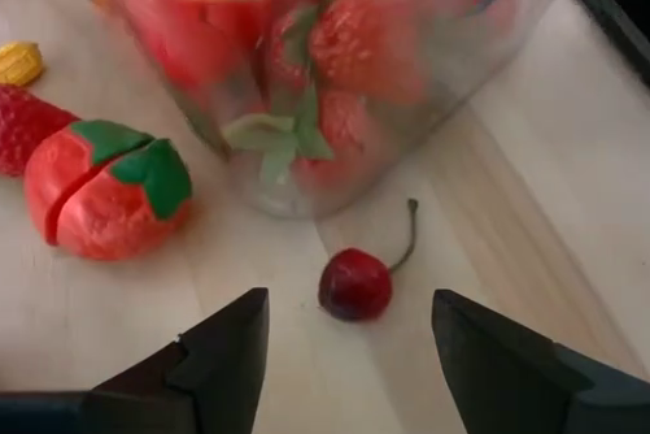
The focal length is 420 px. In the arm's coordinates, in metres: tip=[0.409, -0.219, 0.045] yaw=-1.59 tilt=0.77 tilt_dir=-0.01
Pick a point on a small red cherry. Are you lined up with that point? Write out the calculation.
Small red cherry: pixel (354, 283)
Spot straight below the gripper: (348, 321)
Gap right in the picture: about 0.002 m
Gap up in the picture: about 0.009 m
Picture right, in the arm's axes = (cos(yaw), sin(yaw)) = (cos(-1.59), sin(-1.59)) = (-0.019, -1.000)
Picture up, in the arm's axes = (-sin(yaw), cos(yaw)) = (1.000, -0.019)
Move = gap right * picture right + gap up * picture up = 0.002 * (-0.019, -1.000) + 0.009 * (1.000, -0.019) = (0.009, -0.002) m
New position = tip + move = (0.409, -0.219) + (0.009, -0.002) = (0.418, -0.221) m
Distance to move = sqrt(0.009^2 + (-0.002)^2) = 0.009 m
Lined up (within 0.02 m)? 0.009 < 0.02, so yes
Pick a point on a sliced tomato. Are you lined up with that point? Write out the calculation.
Sliced tomato: pixel (101, 190)
Spot straight below the gripper: (348, 321)
Gap right in the picture: about -0.067 m
Gap up in the picture: about 0.028 m
Picture right, in the arm's axes = (cos(yaw), sin(yaw)) = (cos(-1.59), sin(-1.59)) = (-0.019, -1.000)
Picture up, in the arm's axes = (-sin(yaw), cos(yaw)) = (1.000, -0.019)
Move = gap right * picture right + gap up * picture up = -0.067 * (-0.019, -1.000) + 0.028 * (1.000, -0.019) = (0.029, 0.066) m
New position = tip + move = (0.409, -0.219) + (0.029, 0.066) = (0.438, -0.153) m
Distance to move = sqrt(0.029^2 + 0.066^2) = 0.072 m
Lined up (within 0.02 m)? 0.072 >= 0.02, so no
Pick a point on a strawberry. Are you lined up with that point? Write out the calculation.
Strawberry: pixel (1, 125)
Spot straight below the gripper: (348, 321)
Gap right in the picture: about -0.111 m
Gap up in the picture: about 0.059 m
Picture right, in the arm's axes = (cos(yaw), sin(yaw)) = (cos(-1.59), sin(-1.59)) = (-0.019, -1.000)
Picture up, in the arm's axes = (-sin(yaw), cos(yaw)) = (1.000, -0.019)
Move = gap right * picture right + gap up * picture up = -0.111 * (-0.019, -1.000) + 0.059 * (1.000, -0.019) = (0.061, 0.110) m
New position = tip + move = (0.409, -0.219) + (0.061, 0.110) = (0.470, -0.109) m
Distance to move = sqrt(0.061^2 + 0.110^2) = 0.126 m
Lined up (within 0.02 m)? 0.126 >= 0.02, so no
